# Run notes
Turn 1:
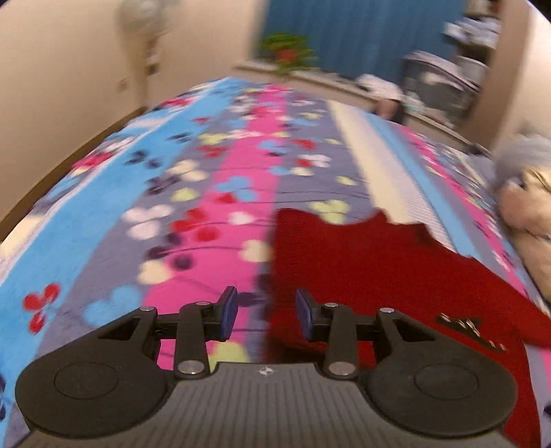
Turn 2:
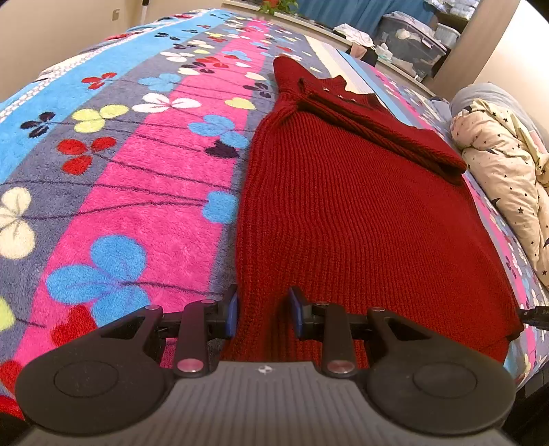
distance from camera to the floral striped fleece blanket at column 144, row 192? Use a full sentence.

The distance from the camera to the floral striped fleece blanket at column 144, row 192 is 189 mm.

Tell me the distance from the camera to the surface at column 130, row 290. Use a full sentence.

The surface at column 130, row 290 sits 142 mm from the camera.

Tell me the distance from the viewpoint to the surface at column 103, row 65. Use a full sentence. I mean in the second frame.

The distance between the camera and the surface at column 103, row 65 comes out to 303 mm.

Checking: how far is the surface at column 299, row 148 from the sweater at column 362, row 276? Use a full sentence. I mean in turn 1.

The direct distance between the surface at column 299, row 148 and the sweater at column 362, row 276 works out to 408 mm.

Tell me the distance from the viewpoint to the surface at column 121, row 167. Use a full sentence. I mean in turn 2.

The surface at column 121, row 167 sits 194 mm from the camera.

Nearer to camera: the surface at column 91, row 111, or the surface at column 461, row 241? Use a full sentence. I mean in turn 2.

Of the surface at column 91, row 111 and the surface at column 461, row 241, the lower depth value goes to the surface at column 91, row 111.

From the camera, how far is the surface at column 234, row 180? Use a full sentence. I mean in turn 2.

The distance between the lens and the surface at column 234, row 180 is 232 mm.

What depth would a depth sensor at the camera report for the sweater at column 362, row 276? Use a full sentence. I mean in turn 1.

The range from the camera to the sweater at column 362, row 276 is 318 mm.

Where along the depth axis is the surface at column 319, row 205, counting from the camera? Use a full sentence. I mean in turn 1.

Judging by eye, the surface at column 319, row 205 is 453 mm from the camera.

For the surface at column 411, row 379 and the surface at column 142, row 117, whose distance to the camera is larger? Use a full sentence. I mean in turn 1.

From the camera's viewpoint, the farther of the surface at column 411, row 379 and the surface at column 142, row 117 is the surface at column 142, row 117.

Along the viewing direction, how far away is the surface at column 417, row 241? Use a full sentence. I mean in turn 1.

The surface at column 417, row 241 is at a depth of 402 mm.

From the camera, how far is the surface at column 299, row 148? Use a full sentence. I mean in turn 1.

The depth of the surface at column 299, row 148 is 624 mm.

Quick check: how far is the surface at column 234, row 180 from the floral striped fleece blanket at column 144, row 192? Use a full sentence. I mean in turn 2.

The Euclidean distance from the surface at column 234, row 180 to the floral striped fleece blanket at column 144, row 192 measures 83 mm.

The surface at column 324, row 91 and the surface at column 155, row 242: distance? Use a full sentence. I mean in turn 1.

The surface at column 155, row 242 lies at a distance from the surface at column 324, row 91 of about 1748 mm.

